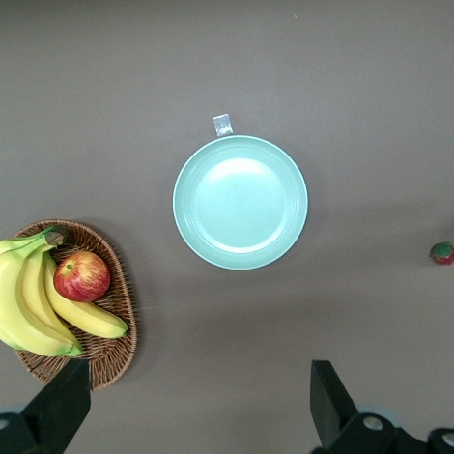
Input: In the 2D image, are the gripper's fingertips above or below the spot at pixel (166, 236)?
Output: Below.
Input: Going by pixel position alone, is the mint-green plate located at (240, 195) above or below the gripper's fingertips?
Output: Above.
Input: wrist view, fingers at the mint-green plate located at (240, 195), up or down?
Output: Up.
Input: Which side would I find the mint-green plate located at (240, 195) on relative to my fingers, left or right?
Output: Right.
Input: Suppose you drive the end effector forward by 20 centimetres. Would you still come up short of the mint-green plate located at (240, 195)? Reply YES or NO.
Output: YES.
